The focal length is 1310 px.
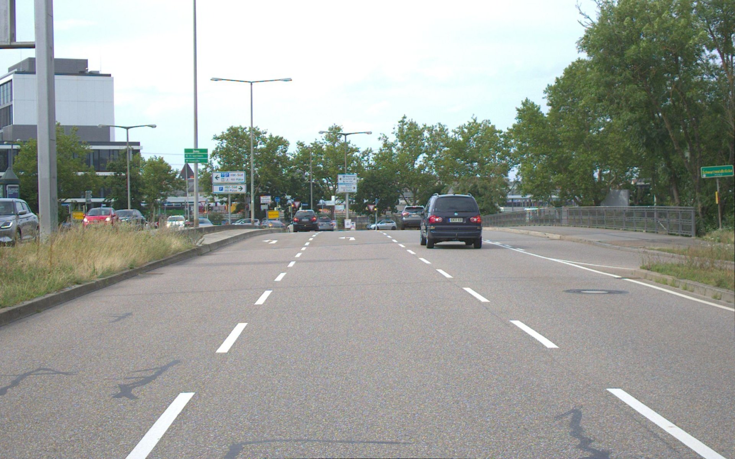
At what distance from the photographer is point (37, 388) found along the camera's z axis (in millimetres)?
10999

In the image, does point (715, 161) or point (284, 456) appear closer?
point (284, 456)

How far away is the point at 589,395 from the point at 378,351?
3.51m

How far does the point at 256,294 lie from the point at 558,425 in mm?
13257

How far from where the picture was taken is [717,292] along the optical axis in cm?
2120

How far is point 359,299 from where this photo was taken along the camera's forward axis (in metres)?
20.3

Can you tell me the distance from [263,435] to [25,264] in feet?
59.6

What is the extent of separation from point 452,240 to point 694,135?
10850 millimetres

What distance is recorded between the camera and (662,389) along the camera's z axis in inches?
415

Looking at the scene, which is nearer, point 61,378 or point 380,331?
point 61,378

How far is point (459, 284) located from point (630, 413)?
14.3 m

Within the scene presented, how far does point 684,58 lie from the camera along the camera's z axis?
44862 millimetres

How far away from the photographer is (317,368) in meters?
12.0

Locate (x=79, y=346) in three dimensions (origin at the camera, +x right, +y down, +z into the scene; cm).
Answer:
(-311, 131, 1424)

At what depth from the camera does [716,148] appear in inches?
1849

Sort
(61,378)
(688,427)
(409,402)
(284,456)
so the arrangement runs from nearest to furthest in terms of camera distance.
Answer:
(284,456) < (688,427) < (409,402) < (61,378)

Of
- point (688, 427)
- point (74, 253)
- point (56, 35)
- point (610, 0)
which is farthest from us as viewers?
point (610, 0)

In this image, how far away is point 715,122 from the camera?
155 ft

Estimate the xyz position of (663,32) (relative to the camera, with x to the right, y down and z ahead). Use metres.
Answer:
(10.06, -6.46, 44.26)

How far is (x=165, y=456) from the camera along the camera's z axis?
7.79 m

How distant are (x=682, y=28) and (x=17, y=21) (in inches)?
886

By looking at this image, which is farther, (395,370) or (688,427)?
(395,370)

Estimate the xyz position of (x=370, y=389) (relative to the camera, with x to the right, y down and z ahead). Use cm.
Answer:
(4, 133, 1064)
